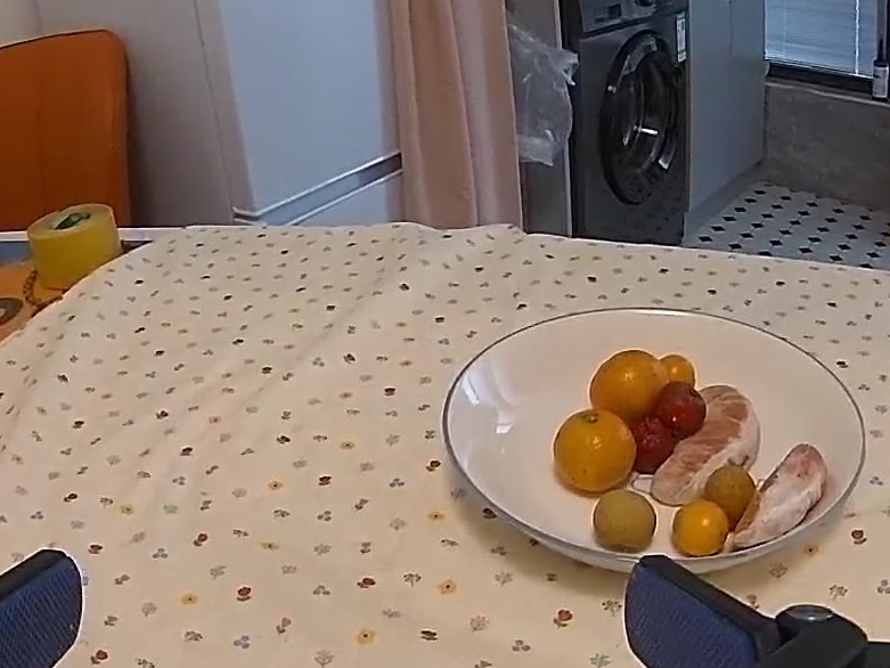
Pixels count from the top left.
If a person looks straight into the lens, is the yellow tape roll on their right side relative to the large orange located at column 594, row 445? Yes.
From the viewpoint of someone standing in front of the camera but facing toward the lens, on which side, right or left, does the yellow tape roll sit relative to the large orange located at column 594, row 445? Right.
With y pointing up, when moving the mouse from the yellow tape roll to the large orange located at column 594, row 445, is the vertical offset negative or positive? Negative.
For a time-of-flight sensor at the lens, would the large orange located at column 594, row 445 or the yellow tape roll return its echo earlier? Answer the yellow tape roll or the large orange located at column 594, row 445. The large orange.
